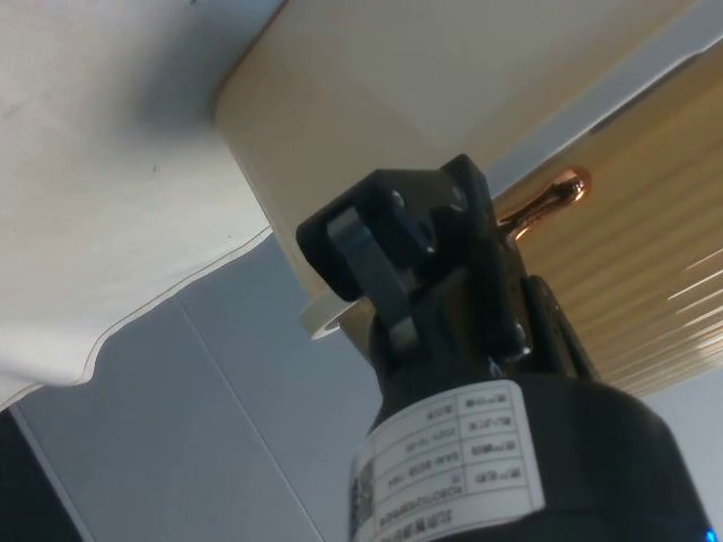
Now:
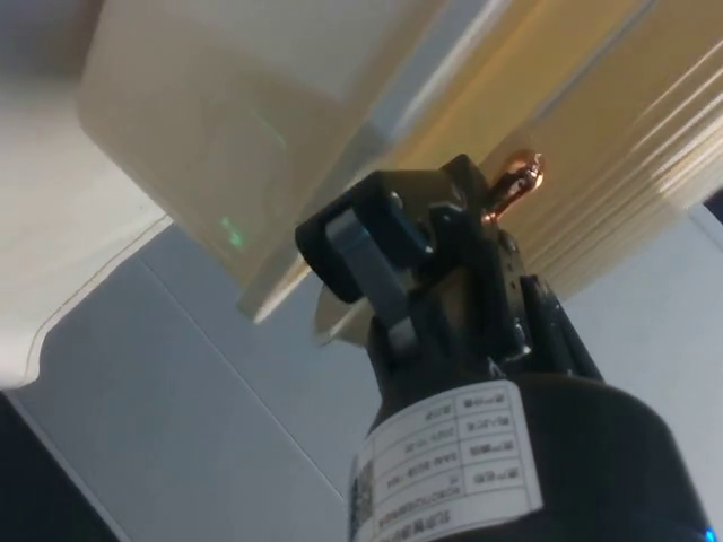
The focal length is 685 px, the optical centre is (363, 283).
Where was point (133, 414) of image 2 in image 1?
[121, 420]
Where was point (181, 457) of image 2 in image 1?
[162, 470]
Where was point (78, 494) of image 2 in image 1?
[50, 492]
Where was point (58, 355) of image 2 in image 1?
hidden
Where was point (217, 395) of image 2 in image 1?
[209, 413]
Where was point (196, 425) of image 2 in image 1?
[182, 439]
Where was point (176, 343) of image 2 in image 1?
[176, 356]
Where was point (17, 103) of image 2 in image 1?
[195, 144]
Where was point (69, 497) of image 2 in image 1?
[40, 495]
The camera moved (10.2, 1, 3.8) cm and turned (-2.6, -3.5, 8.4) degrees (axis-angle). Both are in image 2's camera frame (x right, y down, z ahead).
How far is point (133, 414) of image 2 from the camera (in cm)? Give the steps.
Same point in image 1: (121, 420)
Lens distortion: small
Without the rotation = (121, 420) rotated by (2.6, 3.5, -8.4) degrees = (188, 416)
Shift in x = 188 − 133 = 55 px
Pixels from centre = 188 − 363 = -175 px
Depth = (focal length × move right − pixels from centre × move ahead) / shift = (685 × 10.2 − (-175) × 3.8) / 55 = (6987 − (-665)) / 55 = 7652 / 55 = 139.1 cm
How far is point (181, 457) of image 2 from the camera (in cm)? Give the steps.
Same point in image 1: (162, 470)
Lens distortion: small
Without the rotation = (162, 470) rotated by (2.6, 3.5, -8.4) degrees = (235, 458)
Shift in x = 235 − 181 = 54 px
Pixels from centre = 235 − 363 = -128 px
Depth = (focal length × move right − pixels from centre × move ahead) / shift = (685 × 10.2 − (-128) × 3.8) / 54 = (6987 − (-486.4)) / 54 = 7473.4 / 54 = 138.4 cm
